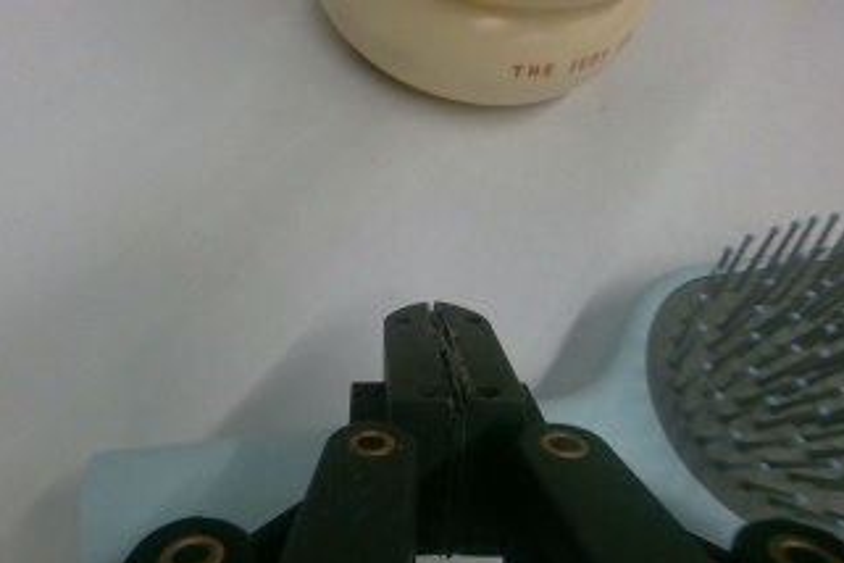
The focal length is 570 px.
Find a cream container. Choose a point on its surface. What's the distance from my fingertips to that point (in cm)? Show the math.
Where the fingertips would meet: at (433, 348), depth ≈ 11.2 cm
Cream container: at (482, 46), depth ≈ 14.9 cm
Forward = object depth - fingertip depth = 14.9 - 11.2 = 3.7 cm
Right of the fingertips ≈ 1.7 cm
Down from the fingertips ≈ -7.7 cm
Distance = sqrt(forward^2 + right^2 + down^2) = sqrt(3.7^2 + 1.7^2 + (-7.7)^2) = 8.7 cm
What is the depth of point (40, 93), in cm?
15.5
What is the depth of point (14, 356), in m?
0.123
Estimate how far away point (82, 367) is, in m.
0.124
